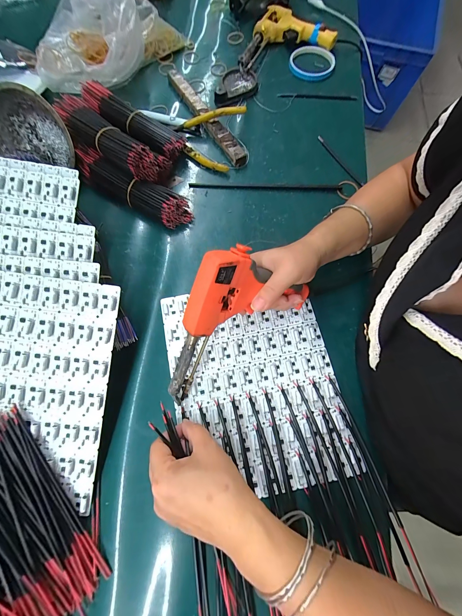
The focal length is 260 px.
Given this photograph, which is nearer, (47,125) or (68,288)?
(68,288)

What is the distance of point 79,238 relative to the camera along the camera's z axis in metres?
0.278

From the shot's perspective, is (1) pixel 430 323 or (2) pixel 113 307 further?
(2) pixel 113 307

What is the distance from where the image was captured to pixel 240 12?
1.713ft

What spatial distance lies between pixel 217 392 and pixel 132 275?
0.195m

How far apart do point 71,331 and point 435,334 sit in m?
0.315

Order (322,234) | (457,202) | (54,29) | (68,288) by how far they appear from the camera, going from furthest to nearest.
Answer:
(54,29) → (322,234) → (68,288) → (457,202)

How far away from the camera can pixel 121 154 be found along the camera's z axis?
325 millimetres

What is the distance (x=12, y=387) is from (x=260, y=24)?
0.727 metres

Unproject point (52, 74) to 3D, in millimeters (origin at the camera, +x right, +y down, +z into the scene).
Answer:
(-280, -368, 377)

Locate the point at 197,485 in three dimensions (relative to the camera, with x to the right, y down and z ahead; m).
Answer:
(-0.028, 0.147, 0.222)

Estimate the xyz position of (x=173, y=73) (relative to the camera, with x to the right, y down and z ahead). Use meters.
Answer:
(-0.103, -0.420, 0.436)

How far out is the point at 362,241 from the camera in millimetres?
323

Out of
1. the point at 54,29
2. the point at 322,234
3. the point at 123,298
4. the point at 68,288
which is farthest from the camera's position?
the point at 54,29

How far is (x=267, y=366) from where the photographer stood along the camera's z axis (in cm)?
32.8

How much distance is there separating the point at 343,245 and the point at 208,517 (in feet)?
0.993

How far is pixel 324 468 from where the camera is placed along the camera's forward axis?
0.985ft

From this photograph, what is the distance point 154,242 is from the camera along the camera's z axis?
1.207 ft

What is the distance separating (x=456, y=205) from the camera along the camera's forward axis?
179mm

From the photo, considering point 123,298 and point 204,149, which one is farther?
point 204,149

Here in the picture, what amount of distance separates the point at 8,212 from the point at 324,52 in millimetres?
630

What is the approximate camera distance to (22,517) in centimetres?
25.6

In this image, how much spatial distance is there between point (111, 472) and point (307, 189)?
0.461m
